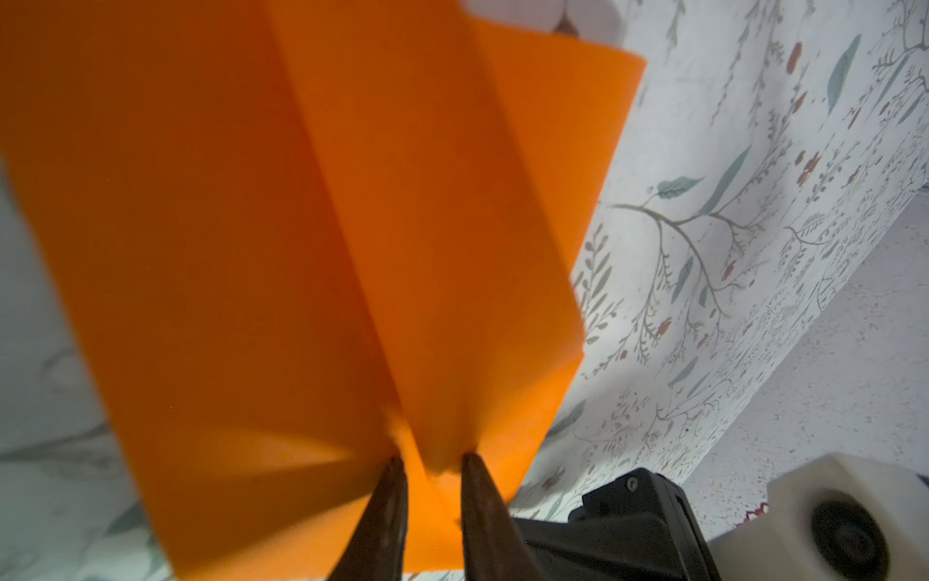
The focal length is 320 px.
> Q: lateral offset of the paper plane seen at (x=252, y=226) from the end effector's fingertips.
It's 2.7cm to the left.
